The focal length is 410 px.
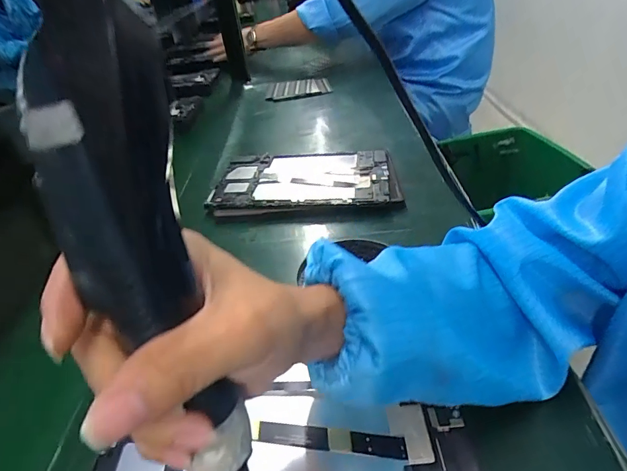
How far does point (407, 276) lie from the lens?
22.2 centimetres

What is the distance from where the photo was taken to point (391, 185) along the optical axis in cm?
53.2

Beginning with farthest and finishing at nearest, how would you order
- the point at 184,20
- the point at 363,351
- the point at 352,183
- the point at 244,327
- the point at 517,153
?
the point at 184,20, the point at 517,153, the point at 352,183, the point at 363,351, the point at 244,327

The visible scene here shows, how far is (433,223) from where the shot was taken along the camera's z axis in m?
0.493

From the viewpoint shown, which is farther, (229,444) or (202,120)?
(202,120)

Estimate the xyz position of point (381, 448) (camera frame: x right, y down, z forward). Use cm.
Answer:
(4.4, 13.6, 26.0)

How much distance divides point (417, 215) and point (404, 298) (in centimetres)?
31.4

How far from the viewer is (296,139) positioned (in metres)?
0.693

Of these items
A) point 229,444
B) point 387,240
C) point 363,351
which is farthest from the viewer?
point 387,240

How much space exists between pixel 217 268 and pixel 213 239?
340 millimetres

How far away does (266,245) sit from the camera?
48.6cm

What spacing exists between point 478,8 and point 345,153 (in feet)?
2.306

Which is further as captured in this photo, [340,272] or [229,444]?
[340,272]

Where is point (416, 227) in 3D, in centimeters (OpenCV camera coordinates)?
(12.4, -0.9, 49.0)

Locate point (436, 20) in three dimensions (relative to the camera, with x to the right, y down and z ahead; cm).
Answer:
(29.3, -51.3, 97.2)

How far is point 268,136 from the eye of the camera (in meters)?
0.716

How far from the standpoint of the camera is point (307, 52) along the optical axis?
3.637 ft

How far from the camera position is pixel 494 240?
281 mm

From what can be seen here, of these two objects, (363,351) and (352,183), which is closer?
(363,351)

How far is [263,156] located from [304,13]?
50.0cm

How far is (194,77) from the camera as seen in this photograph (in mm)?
1012

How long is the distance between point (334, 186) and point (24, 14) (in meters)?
1.778

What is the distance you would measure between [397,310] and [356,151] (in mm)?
440
